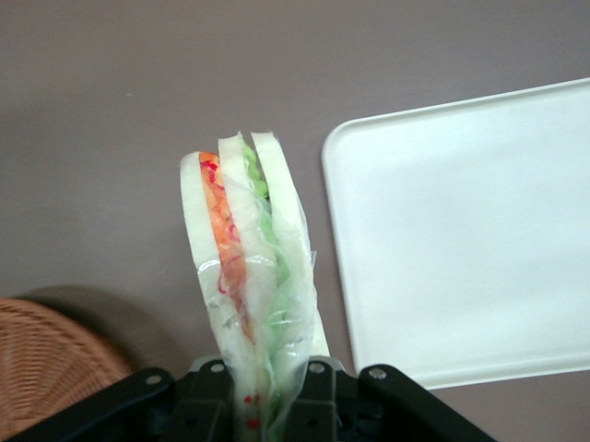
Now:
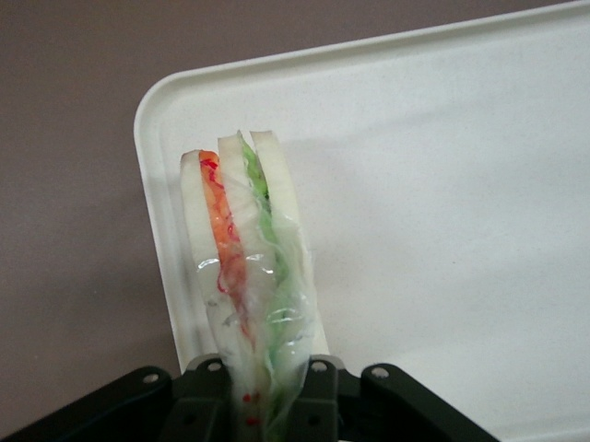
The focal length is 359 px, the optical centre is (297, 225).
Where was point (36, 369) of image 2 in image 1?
hidden
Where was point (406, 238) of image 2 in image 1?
[487, 223]
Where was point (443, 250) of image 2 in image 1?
[512, 230]
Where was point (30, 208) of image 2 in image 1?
hidden
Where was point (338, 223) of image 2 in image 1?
[444, 212]
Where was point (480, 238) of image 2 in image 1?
[537, 224]
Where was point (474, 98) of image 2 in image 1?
[533, 134]
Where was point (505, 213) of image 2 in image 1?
[554, 207]
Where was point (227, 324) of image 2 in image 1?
moved
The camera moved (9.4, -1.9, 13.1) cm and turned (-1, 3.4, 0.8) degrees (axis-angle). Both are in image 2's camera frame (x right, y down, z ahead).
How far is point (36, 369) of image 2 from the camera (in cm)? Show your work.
In image 1: hidden, so can't triangulate
Estimated depth ≈ 22.5 cm
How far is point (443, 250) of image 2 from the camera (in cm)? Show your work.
In image 1: (512, 230)
Lens distortion: small
With the camera's turn undone = (512, 230) rotated by (1, -3.4, -0.8) degrees = (484, 221)
Disparity in x = 484 − 443 = 41 px
Pixels from centre = 484 − 297 = 187 px
Depth = (focal length × move right − pixels from centre × move ahead) / disparity = (359 × 9.4 − 187 × 13.1) / 41 = (3374.6 − 2449.7) / 41 = 924.9 / 41 = 22.6 cm
